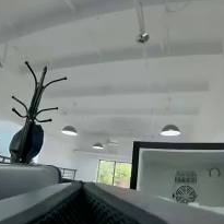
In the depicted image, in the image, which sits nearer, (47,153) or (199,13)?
(199,13)

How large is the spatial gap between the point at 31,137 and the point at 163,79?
4.93 meters

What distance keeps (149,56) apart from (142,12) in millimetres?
1477

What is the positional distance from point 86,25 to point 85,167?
592.7 cm

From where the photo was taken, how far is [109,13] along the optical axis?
3.08 m

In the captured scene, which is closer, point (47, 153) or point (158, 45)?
point (158, 45)

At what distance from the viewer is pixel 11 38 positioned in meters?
3.69

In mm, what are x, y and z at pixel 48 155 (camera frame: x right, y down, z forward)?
(-2921, 2114, 7306)

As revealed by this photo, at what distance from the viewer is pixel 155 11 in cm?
311.3

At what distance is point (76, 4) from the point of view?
9.864 feet

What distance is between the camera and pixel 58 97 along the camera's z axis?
21.713ft

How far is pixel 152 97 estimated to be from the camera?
6.10 meters

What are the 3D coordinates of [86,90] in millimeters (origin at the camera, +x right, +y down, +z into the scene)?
(-929, -815, 6077)

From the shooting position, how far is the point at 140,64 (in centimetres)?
471.9

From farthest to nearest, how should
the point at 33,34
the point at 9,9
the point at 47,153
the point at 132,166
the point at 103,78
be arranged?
1. the point at 47,153
2. the point at 103,78
3. the point at 33,34
4. the point at 9,9
5. the point at 132,166

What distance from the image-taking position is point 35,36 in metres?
3.80

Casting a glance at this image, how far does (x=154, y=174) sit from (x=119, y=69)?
4557mm
